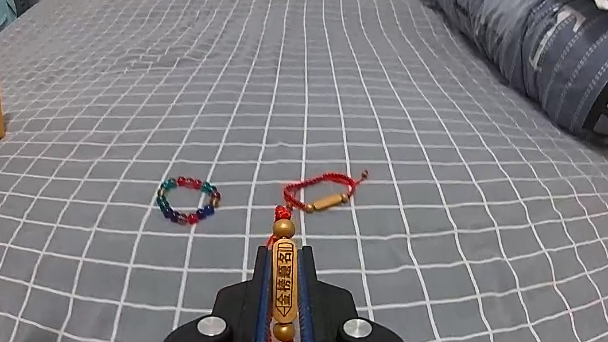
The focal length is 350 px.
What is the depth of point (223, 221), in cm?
31.6
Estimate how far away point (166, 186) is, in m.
0.35
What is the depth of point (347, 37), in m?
0.77
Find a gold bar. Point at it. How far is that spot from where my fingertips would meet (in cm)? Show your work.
Where the fingertips would meet: pixel (291, 269), depth ≈ 12.9 cm
Gold bar: pixel (283, 249), depth ≈ 11.3 cm
Forward = object depth − fingertip depth = 11.3 − 12.9 = -1.6 cm
Right of the fingertips ≈ -0.3 cm
Down from the fingertips ≈ -1.1 cm
Distance = √(forward² + right² + down²) = √((-1.6)² + (-0.3)² + (-1.1)²) = 2.0 cm
